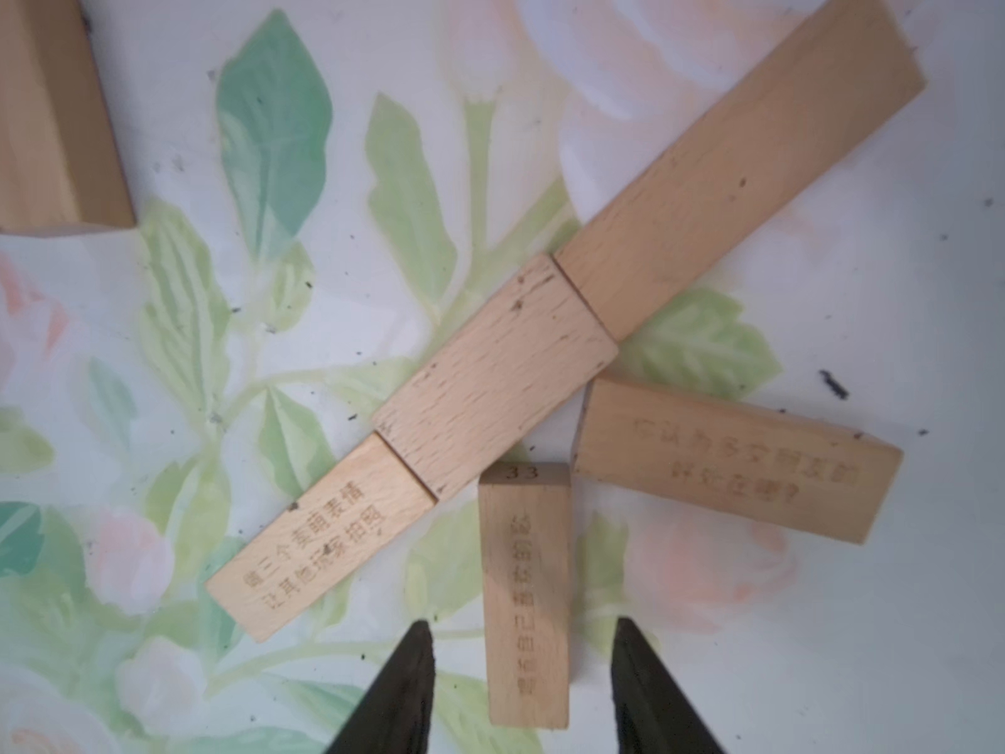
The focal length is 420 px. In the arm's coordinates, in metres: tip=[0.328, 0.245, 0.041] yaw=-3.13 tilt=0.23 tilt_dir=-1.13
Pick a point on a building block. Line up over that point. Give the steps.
Building block: at (526, 511)
Going straight down, the gripper lands at: (531, 564)
Offset right in the image ≈ -0.002 m
Offset up in the image ≈ 0.015 m
Image right, in the arm's axes = (cos(yaw), sin(yaw)) = (cos(-3.13), sin(-3.13)) = (-1.000, -0.012)
Image up, in the arm's axes = (-sin(yaw), cos(yaw)) = (0.012, -1.000)
Move = offset right × image right + offset up × image up = -0.002 × (-1.000, -0.012) + 0.015 × (0.012, -1.000) = (0.002, -0.015) m
New position = tip + move = (0.328, 0.245) + (0.002, -0.015) = (0.330, 0.230) m
Length of the move = √(0.002² + (-0.015)²) = 0.015 m
Already lined up (within 0.02 m)? 0.015 < 0.02, so yes
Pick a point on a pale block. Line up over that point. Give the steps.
Pale block: at (534, 344)
Going straight down, the gripper lands at: (531, 564)
Offset right in the image ≈ 0.000 m
Offset up in the image ≈ 0.058 m
Image right, in the arm's axes = (cos(yaw), sin(yaw)) = (cos(-3.13), sin(-3.13)) = (-1.000, -0.012)
Image up, in the arm's axes = (-sin(yaw), cos(yaw)) = (0.012, -1.000)
Move = offset right × image right + offset up × image up = 0.000 × (-1.000, -0.012) + 0.058 × (0.012, -1.000) = (0.001, -0.058) m
New position = tip + move = (0.328, 0.245) + (0.001, -0.058) = (0.329, 0.187) m
Length of the move = √(0.001² + (-0.058)²) = 0.058 m
Already lined up (within 0.02 m)? 0.058 ≥ 0.02, so no
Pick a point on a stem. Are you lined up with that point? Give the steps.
Stem: at (308, 375)
Going straight down, the gripper lands at: (531, 564)
Offset right in the image ≈ -0.068 m
Offset up in the image ≈ 0.046 m
Image right, in the arm's axes = (cos(yaw), sin(yaw)) = (cos(-3.13), sin(-3.13)) = (-1.000, -0.012)
Image up, in the arm's axes = (-sin(yaw), cos(yaw)) = (0.012, -1.000)
Move = offset right × image right + offset up × image up = -0.068 × (-1.000, -0.012) + 0.046 × (0.012, -1.000) = (0.069, -0.045) m
New position = tip + move = (0.328, 0.245) + (0.069, -0.045) = (0.397, 0.200) m
Length of the move = √(0.069² + (-0.045)²) = 0.082 m
Lined up (within 0.02 m)? 0.082 ≥ 0.02, so no
